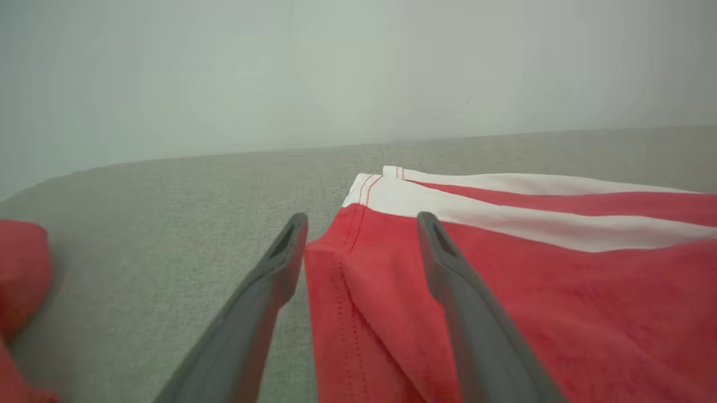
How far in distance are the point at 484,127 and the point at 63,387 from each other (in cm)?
57.9

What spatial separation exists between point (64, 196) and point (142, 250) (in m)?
0.16

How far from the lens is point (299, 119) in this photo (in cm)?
45.5

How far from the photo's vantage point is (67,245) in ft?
0.61

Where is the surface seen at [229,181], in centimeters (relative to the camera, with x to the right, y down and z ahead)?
(-11.4, -3.0, 23.9)

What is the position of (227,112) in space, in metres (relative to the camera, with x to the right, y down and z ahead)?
(-0.214, -0.168, 0.437)

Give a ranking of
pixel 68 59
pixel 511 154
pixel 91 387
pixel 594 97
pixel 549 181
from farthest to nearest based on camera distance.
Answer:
1. pixel 594 97
2. pixel 68 59
3. pixel 511 154
4. pixel 549 181
5. pixel 91 387

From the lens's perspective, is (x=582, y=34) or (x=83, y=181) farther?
(x=582, y=34)

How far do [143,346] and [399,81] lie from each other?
0.45 metres

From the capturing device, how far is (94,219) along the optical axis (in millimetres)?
208

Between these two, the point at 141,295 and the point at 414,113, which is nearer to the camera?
the point at 141,295

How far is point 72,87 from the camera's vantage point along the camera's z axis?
15.33 inches

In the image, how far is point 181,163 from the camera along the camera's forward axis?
277 mm

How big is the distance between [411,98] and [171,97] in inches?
15.16

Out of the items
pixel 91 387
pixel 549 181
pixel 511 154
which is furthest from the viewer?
pixel 511 154

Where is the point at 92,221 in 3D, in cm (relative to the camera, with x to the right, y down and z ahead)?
(-21.2, 0.5, 20.7)

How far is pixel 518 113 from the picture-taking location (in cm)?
48.2

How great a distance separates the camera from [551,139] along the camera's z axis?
11.76 inches

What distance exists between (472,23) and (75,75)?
600mm

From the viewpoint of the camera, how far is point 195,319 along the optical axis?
136 millimetres

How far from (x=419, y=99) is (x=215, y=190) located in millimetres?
362

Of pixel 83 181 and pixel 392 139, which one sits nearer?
pixel 83 181

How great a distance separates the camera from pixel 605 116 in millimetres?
498
